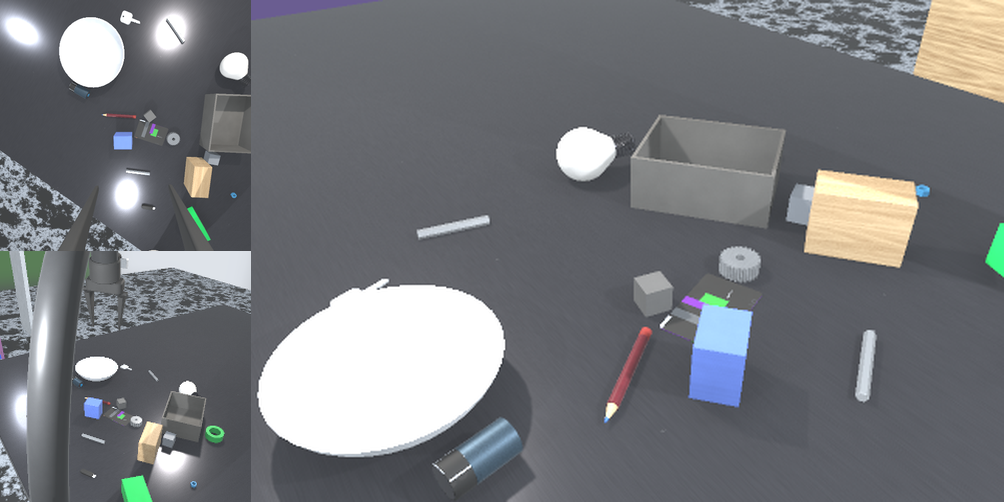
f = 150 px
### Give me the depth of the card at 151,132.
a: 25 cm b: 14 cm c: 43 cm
c: 43 cm

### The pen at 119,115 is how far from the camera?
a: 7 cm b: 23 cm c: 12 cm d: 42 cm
d: 42 cm

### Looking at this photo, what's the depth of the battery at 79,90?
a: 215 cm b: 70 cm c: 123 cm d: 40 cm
d: 40 cm

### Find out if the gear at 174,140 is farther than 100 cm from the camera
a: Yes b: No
b: No

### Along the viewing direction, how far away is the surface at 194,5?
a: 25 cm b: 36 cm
b: 36 cm

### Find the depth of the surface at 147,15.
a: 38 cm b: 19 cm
a: 38 cm

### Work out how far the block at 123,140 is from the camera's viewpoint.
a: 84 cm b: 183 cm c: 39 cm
c: 39 cm

